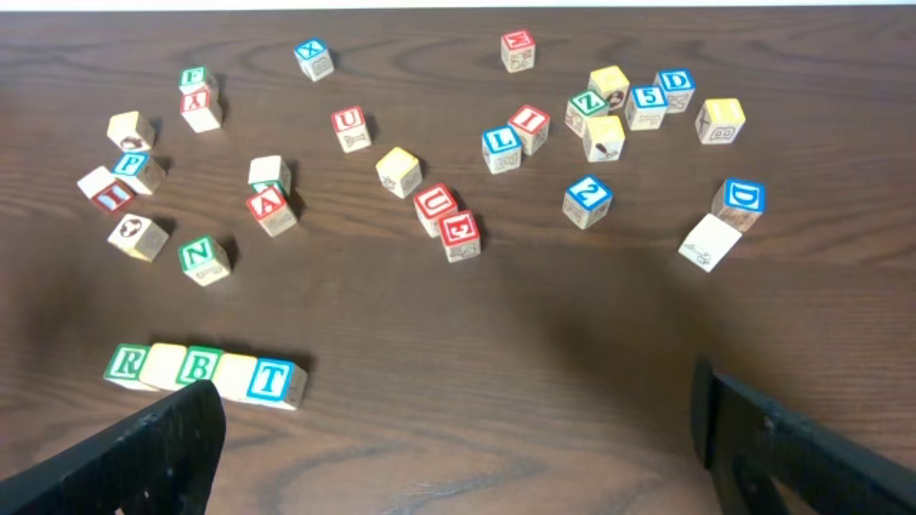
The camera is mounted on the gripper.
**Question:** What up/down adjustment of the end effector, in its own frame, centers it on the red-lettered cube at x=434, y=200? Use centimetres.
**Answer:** The up/down offset of the red-lettered cube at x=434, y=200 from the tool axis, in the end effector's frame, is 5.6 cm down.

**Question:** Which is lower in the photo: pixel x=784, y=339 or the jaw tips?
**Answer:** The jaw tips are lower in the photo.

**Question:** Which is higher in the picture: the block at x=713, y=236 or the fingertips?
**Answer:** The block at x=713, y=236 is higher in the picture.

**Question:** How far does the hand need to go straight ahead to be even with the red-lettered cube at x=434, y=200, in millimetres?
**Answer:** To be level with the red-lettered cube at x=434, y=200, the gripper must still advance 323 mm.

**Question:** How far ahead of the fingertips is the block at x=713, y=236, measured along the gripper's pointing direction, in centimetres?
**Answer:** The axial distance from the jaws to the block at x=713, y=236 is 27.5 cm.

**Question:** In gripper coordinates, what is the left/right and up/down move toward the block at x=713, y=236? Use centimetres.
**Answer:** In the tool frame, pointing the fingers straight at the block at x=713, y=236 calls for a shift of 20.8 cm to the right and 7.0 cm down.

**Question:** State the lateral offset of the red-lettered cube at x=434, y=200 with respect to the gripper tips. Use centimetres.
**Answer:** The lateral shift required before the jaws line up with the red-lettered cube at x=434, y=200 is 1.9 cm to the left.

